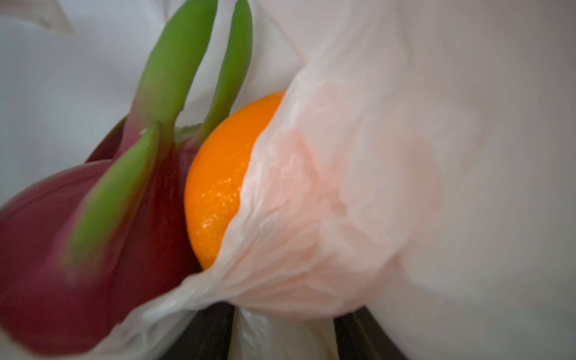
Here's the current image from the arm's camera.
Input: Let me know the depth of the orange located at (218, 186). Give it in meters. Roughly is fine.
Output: 0.07
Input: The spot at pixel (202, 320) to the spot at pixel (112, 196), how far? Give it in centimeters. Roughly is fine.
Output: 5
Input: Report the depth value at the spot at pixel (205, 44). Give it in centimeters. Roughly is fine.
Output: 8
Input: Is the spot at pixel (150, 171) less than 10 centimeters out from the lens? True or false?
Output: true
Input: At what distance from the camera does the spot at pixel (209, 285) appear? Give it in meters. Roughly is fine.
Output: 0.06
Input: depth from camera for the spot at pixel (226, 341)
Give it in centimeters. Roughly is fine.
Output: 7
